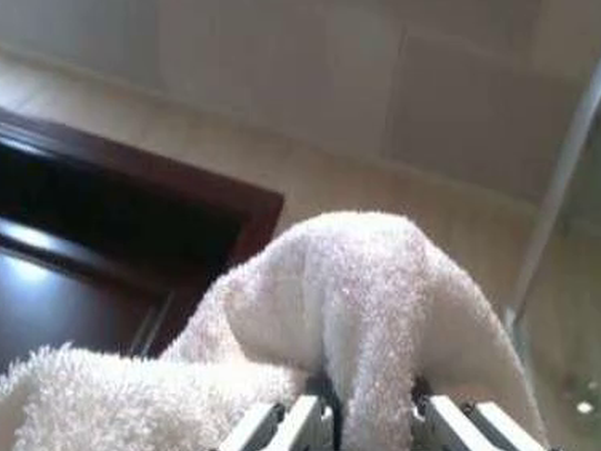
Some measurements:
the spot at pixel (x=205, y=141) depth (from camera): 4.4 feet
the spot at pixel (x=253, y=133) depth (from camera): 4.6 feet
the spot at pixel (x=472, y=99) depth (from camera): 4.1 feet
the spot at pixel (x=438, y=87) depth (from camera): 4.1 feet
